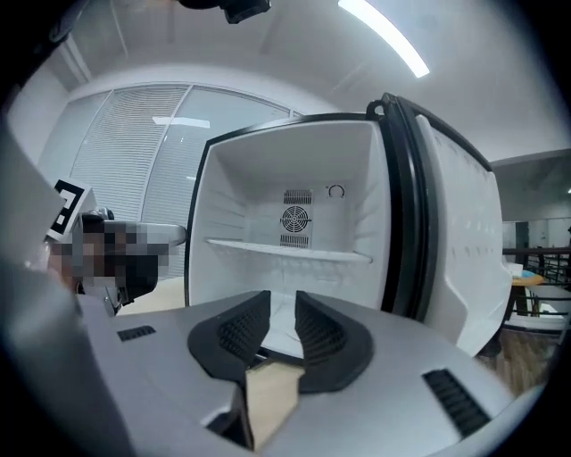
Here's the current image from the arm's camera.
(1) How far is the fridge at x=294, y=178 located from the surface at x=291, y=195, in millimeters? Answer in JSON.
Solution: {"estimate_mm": 56}
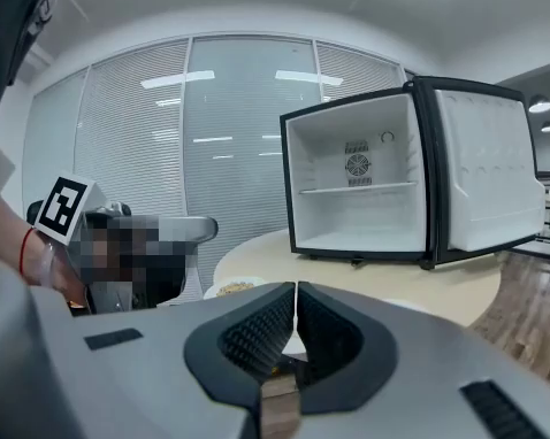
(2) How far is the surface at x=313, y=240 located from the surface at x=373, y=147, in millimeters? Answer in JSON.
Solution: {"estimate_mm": 414}
